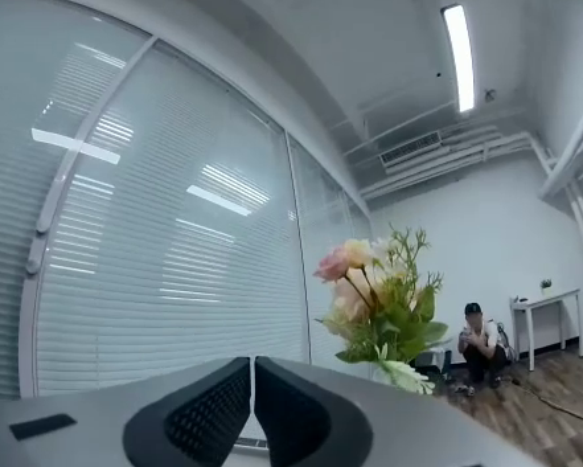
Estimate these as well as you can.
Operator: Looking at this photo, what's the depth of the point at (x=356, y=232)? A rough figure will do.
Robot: Roughly 231 centimetres.
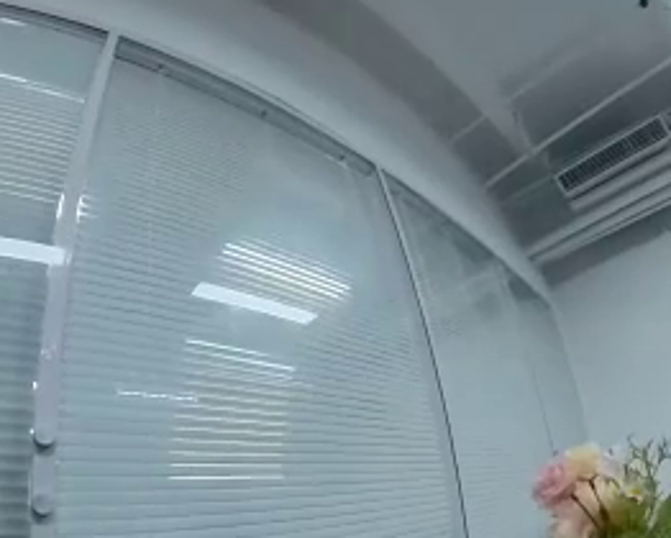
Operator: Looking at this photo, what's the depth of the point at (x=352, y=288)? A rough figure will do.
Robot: Roughly 114 centimetres.
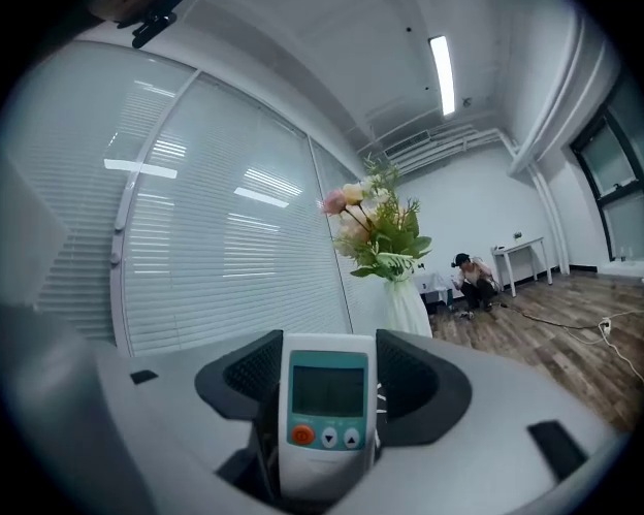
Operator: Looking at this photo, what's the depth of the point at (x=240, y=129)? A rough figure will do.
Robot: Roughly 71 centimetres.
